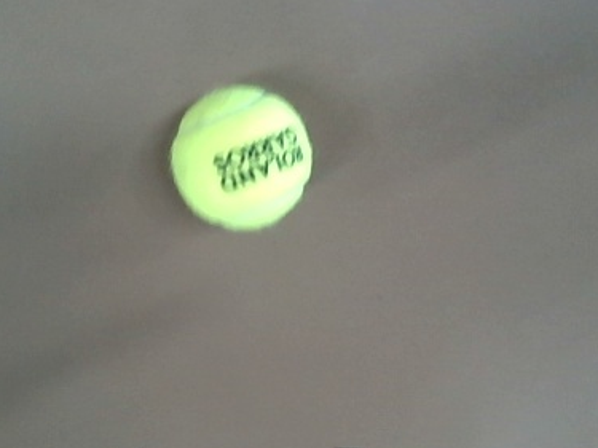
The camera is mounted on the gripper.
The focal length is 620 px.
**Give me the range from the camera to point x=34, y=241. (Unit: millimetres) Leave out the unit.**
323

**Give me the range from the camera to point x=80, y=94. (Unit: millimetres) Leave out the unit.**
303

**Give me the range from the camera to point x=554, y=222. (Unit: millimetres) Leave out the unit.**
390

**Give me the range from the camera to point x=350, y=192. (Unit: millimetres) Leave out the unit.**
353

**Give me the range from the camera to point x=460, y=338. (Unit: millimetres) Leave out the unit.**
407

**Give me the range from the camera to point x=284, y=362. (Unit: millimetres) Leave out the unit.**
384

